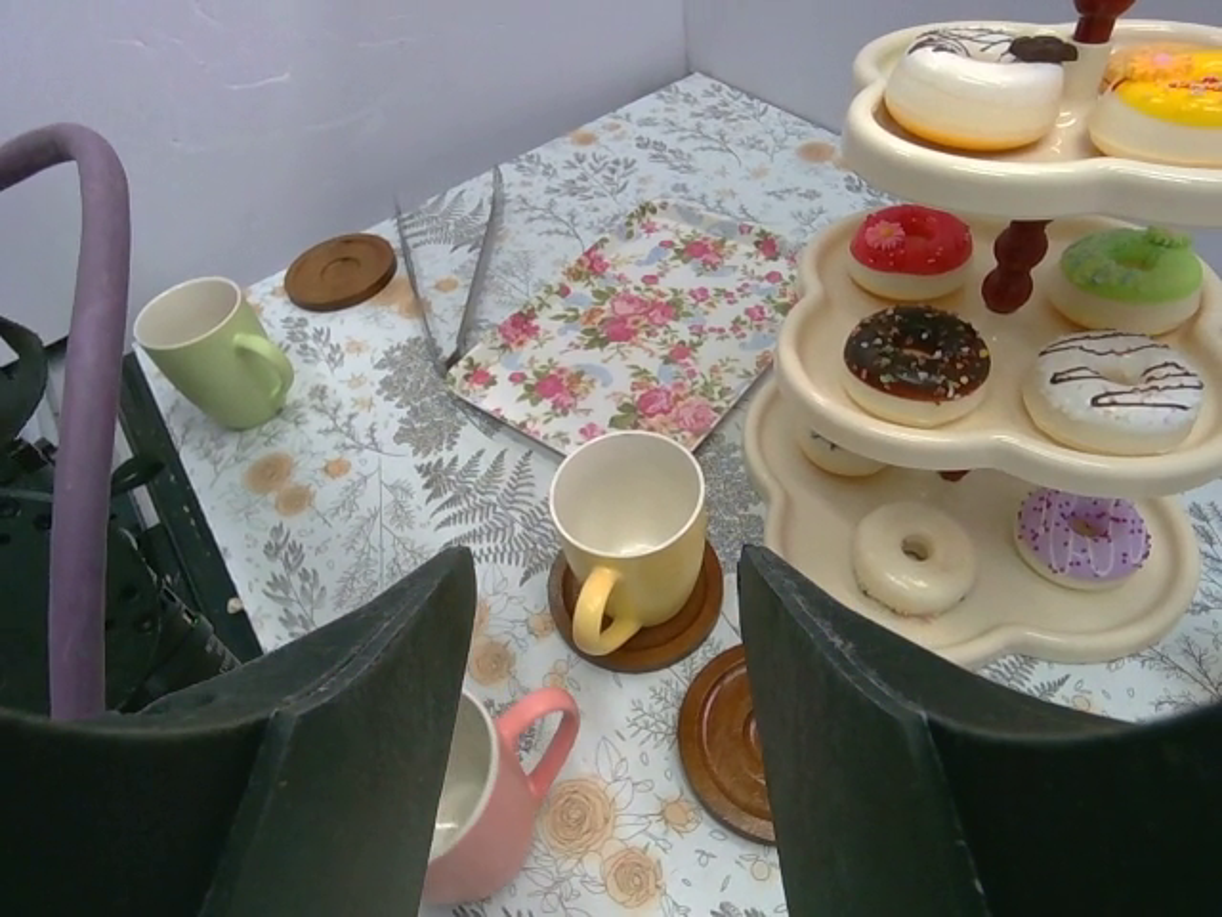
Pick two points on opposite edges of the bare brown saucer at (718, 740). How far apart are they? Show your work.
Real span ≈ 8.5 cm
Edges: (706, 667), (733, 829)
Span in pixels = √((733 - 706)² + (829 - 667)²) = 164 px
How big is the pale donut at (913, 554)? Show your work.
Real span ≈ 6.9 cm
Edges: (852, 558), (976, 558)
Span in pixels = 976 - 852 = 124 px
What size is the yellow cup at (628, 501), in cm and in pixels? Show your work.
Real span ≈ 10.9 cm
Edges: (616, 434), (650, 624)
Span in pixels = √((650 - 616)² + (624 - 434)²) = 193 px
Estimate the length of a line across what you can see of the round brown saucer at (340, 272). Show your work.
Real span ≈ 10.9 cm
Edges: (285, 291), (394, 255)
Span in pixels = √((394 - 285)² + (291 - 255)²) = 115 px
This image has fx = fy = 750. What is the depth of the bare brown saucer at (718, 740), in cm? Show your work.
Distance from the camera = focal length × real span / span in pixels = 750 × 8.5 / 164 = 38.9 cm
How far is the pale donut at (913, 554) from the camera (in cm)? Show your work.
Distance from the camera = focal length × real span / span in pixels = 750 × 6.9 / 124 = 41.7 cm
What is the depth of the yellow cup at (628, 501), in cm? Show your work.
Distance from the camera = focal length × real span / span in pixels = 750 × 10.9 / 193 = 42.4 cm
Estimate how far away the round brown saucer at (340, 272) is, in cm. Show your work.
Distance from the camera = focal length × real span / span in pixels = 750 × 10.9 / 115 = 71.1 cm
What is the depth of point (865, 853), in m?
0.075
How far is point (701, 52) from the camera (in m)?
0.895
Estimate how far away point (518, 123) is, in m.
0.868
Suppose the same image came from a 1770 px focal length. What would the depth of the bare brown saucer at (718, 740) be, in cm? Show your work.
Distance from the camera = focal length × real span / span in pixels = 1770 × 8.5 / 164 = 91.7 cm
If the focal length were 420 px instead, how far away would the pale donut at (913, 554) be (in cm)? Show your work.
Distance from the camera = focal length × real span / span in pixels = 420 × 6.9 / 124 = 23.4 cm
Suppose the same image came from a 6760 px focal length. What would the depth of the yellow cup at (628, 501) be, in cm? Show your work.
Distance from the camera = focal length × real span / span in pixels = 6760 × 10.9 / 193 = 381.8 cm
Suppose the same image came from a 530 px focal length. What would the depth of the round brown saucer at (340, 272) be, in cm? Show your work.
Distance from the camera = focal length × real span / span in pixels = 530 × 10.9 / 115 = 50.2 cm
